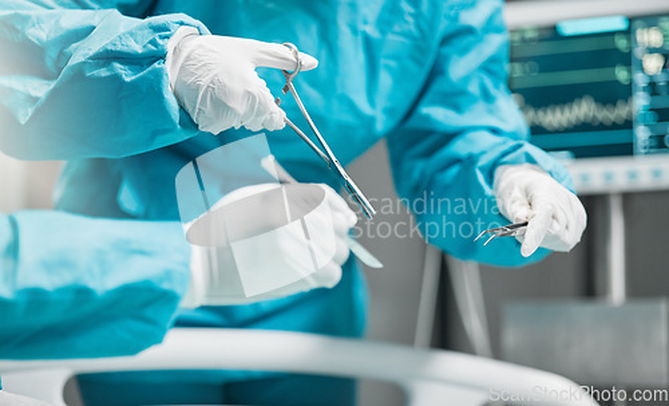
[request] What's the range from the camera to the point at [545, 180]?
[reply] The point at [545, 180] sits about 100.8 cm away.
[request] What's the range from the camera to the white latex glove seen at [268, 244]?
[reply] The white latex glove seen at [268, 244] sits about 88.7 cm away.
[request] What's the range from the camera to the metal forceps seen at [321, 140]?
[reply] The metal forceps seen at [321, 140] sits about 92.3 cm away.
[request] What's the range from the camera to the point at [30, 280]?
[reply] The point at [30, 280] sits about 82.4 cm away.
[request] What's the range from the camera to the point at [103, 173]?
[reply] The point at [103, 173] sits about 90.9 cm away.
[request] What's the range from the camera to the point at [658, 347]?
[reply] The point at [658, 347] sits about 136.4 cm away.
